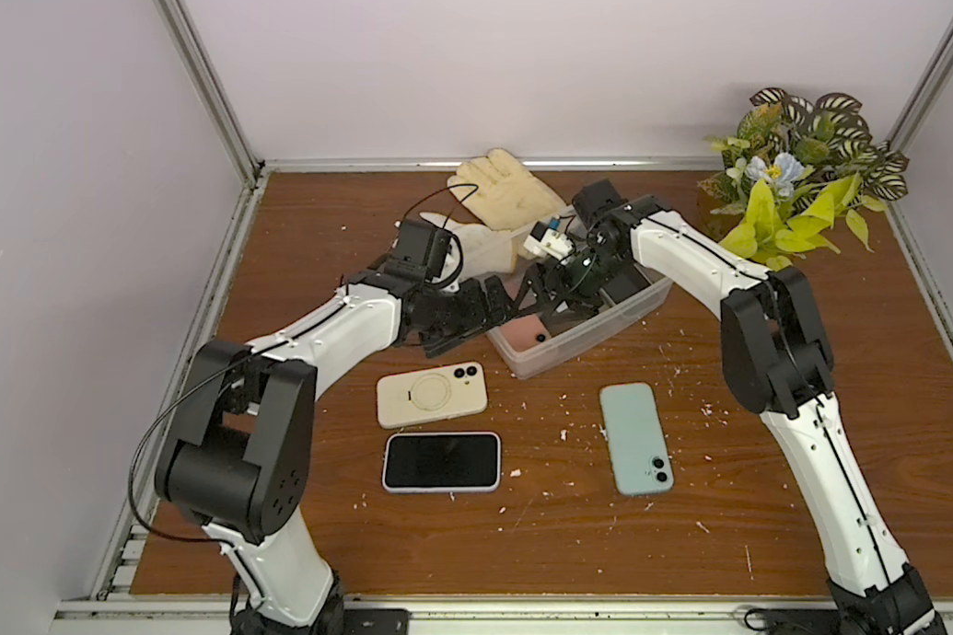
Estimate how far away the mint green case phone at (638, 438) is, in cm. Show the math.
Opposite edges: (628, 384), (648, 493)
Physical size ≈ 14.8 cm
Size in pixels = sqrt((648 - 628)^2 + (493 - 384)^2) = 111 px
Focal length ≈ 670 px
Distance from the camera = focal length * physical size / size in pixels = 670 * 14.8 / 111 = 89.3 cm
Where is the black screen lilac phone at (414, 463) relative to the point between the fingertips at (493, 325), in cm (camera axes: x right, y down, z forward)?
-10.2, 17.6, -5.5
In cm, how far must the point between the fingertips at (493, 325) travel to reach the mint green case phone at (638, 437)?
25.0
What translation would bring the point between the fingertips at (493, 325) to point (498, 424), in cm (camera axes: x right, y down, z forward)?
0.9, 13.4, -2.3
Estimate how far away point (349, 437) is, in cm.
91.8
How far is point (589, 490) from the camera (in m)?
0.868
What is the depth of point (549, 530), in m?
0.835
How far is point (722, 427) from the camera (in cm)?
91.8
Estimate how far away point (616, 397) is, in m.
0.945
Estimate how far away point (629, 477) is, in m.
0.865
